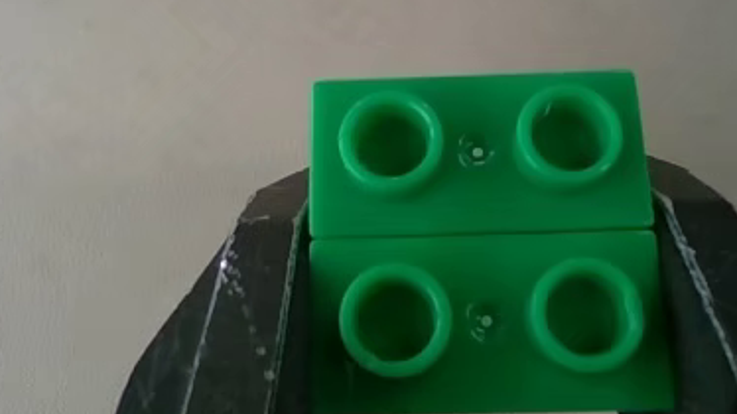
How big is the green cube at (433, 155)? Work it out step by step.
Physical size ~ 3.3 cm
Opposite edges: (312, 160), (643, 149)
Apparent size = sqrt((643 - 312)**2 + (160 - 149)**2) = 331 px
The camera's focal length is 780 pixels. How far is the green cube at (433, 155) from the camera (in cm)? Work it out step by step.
Distance from the camera = focal length * physical size / apparent size = 780 * 3.3 / 331 = 7.8 cm
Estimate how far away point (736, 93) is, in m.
0.134
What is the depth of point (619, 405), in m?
0.072
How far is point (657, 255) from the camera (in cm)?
7.6
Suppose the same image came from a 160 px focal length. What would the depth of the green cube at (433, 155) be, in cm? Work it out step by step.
Distance from the camera = focal length * physical size / apparent size = 160 * 3.3 / 331 = 1.6 cm
